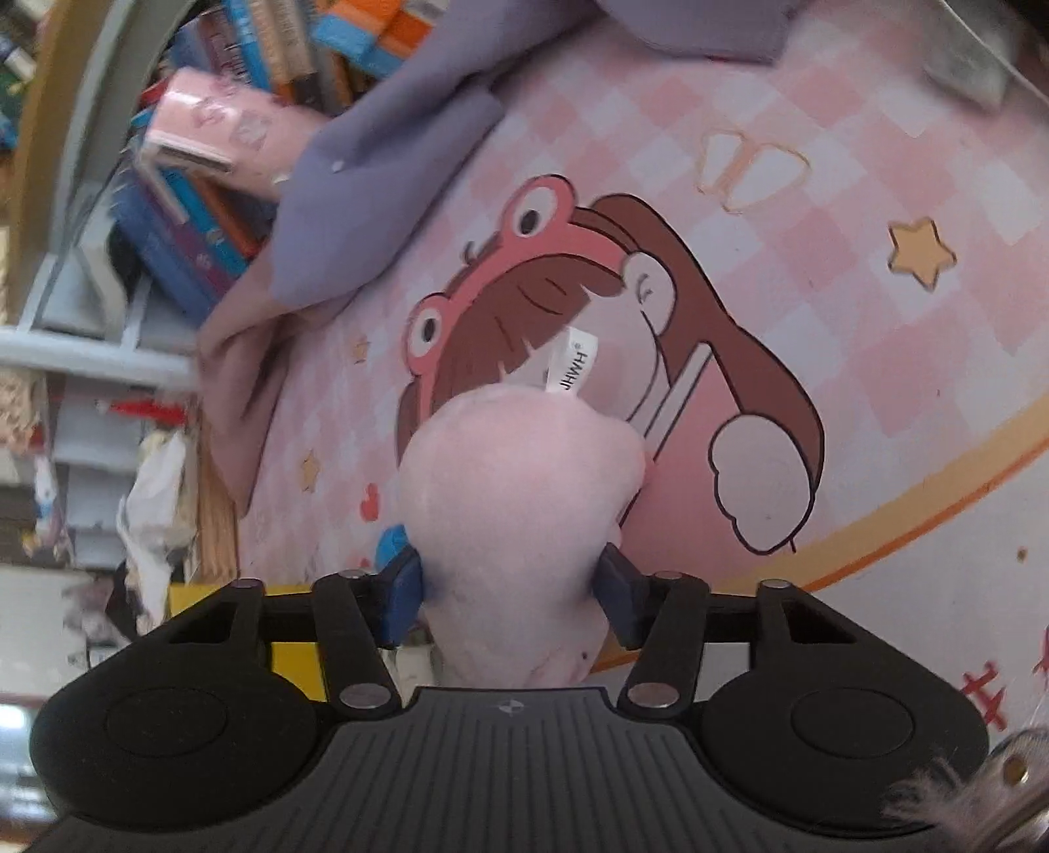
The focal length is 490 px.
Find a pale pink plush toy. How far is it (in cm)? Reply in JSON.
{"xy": [518, 481], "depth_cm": 12.4}
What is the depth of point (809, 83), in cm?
13.2
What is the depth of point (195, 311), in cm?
50.5
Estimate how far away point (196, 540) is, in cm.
48.7
